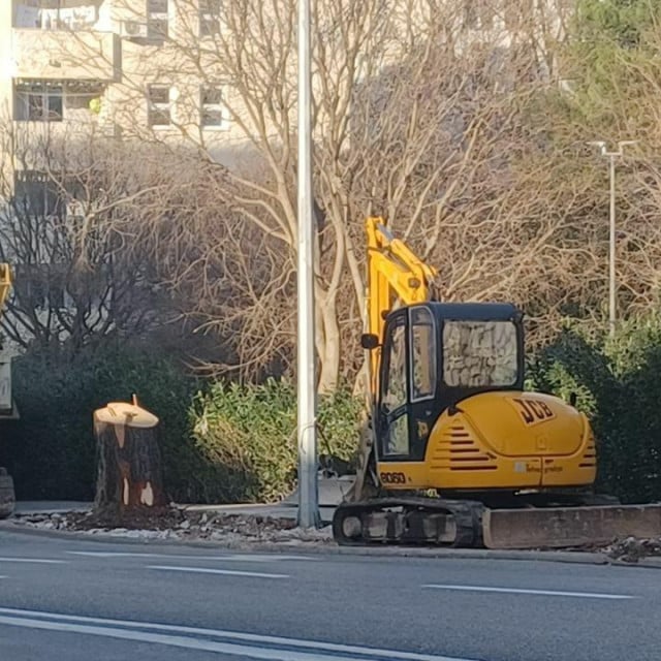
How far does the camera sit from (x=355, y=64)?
102ft

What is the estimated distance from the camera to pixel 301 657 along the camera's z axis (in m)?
8.55

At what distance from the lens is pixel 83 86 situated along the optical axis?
4909 centimetres

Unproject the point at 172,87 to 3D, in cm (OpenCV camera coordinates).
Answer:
(-324, -500, 3167)

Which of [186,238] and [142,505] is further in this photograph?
[186,238]

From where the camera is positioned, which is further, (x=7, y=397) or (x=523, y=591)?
(x=7, y=397)

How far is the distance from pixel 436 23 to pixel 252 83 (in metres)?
3.90

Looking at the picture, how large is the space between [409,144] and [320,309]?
3.98 metres

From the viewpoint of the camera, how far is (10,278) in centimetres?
2741

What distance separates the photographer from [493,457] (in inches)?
659

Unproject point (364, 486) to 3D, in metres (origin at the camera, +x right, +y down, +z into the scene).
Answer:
(0.41, 1.92, 18.84)

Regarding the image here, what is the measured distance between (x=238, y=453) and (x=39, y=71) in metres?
23.4

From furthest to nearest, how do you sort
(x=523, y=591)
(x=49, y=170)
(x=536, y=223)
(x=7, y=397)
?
(x=49, y=170) > (x=536, y=223) > (x=7, y=397) > (x=523, y=591)

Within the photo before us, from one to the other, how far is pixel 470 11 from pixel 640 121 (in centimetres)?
689

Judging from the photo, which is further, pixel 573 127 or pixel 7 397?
pixel 573 127

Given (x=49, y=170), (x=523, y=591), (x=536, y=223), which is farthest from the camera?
(x=49, y=170)

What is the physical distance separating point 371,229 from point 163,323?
22.9 meters

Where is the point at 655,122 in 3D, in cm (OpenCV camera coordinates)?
(749, -480, 3550)

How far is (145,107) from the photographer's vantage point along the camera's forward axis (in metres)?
31.7

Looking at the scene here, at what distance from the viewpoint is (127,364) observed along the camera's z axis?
3156 cm

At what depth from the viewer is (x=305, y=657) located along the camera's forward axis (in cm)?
854

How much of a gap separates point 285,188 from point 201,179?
1.78 metres

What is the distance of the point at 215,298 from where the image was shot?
115 feet
